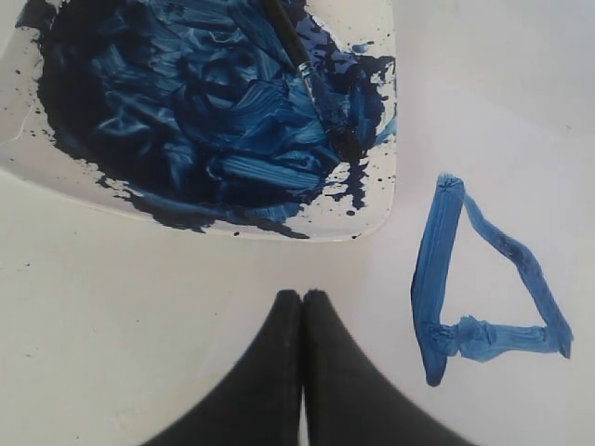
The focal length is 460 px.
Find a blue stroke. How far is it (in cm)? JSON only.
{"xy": [480, 339], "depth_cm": 28.2}
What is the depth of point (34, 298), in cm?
23.0
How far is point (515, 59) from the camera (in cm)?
41.4
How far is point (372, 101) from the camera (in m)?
0.329
